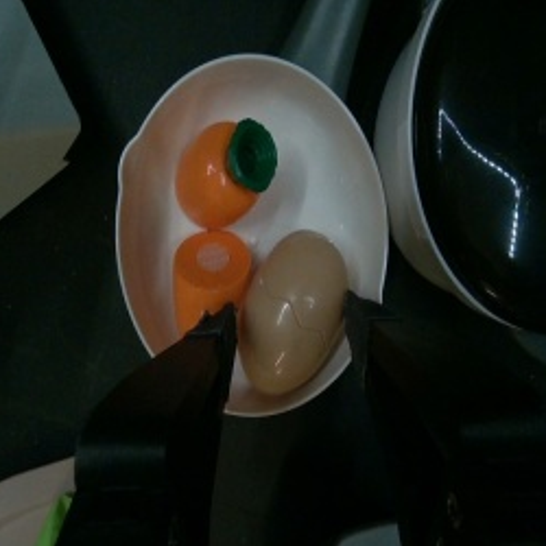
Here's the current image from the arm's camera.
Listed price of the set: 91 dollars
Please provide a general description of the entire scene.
In dim lighting, a white bowl rests on a dark surface and holds two orange toy-like pieces, one with a green top, and a brown egg-shaped object. The dark jaws of a gripper extend from the bottom of the view on either side of the egg-shaped object. A rounded white object with a glossy black surface is partly visible on the right.

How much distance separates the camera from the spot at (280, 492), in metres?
About 0.185 m.

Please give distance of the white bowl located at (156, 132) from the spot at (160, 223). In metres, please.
About 0.031 m.

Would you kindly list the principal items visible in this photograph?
The photograph shows a white bowl, two orange pieces, a brown egg-shaped object, dark gripper jaws, and a white object with a glossy black surface.

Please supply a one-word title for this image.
Playfood

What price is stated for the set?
The stated price of the set is 91 dollars.

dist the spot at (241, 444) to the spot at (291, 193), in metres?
About 0.102 m.

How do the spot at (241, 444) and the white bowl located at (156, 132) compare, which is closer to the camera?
The white bowl located at (156, 132).

